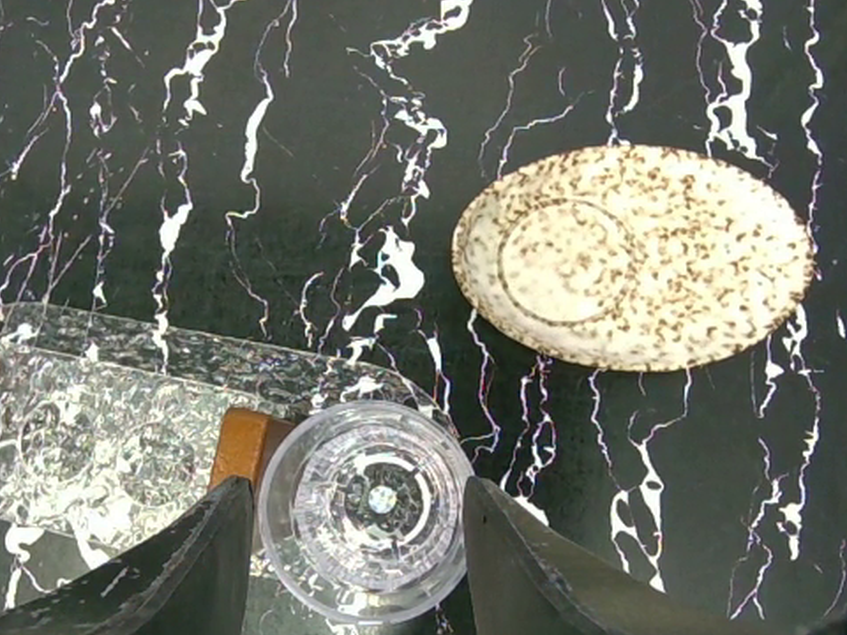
what length is the speckled beige oval disc @ (634, 258)
In m, please. Number only.

0.175

is the speckled beige oval disc @ (634, 258) thinner than 0.05 meters across
Return a boolean.

False

